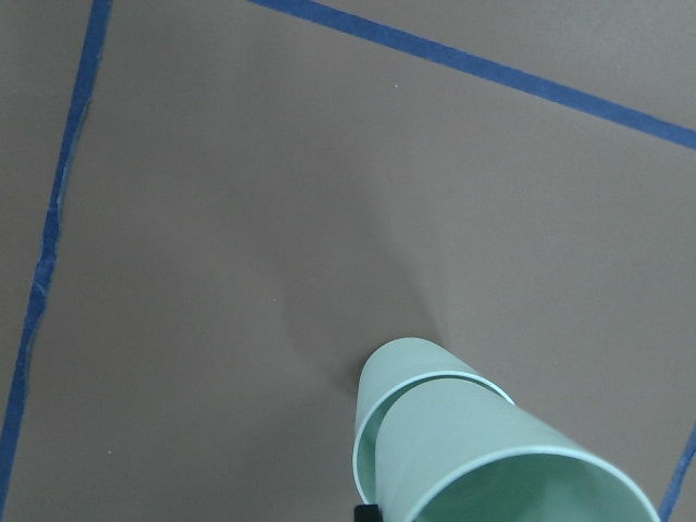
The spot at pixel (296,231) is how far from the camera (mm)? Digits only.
277

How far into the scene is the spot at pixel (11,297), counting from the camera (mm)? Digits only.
274

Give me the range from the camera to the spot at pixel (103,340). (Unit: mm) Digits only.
280

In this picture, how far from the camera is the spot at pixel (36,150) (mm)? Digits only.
263

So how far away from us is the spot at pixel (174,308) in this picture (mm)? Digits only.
280

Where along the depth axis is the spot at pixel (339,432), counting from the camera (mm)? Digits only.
297

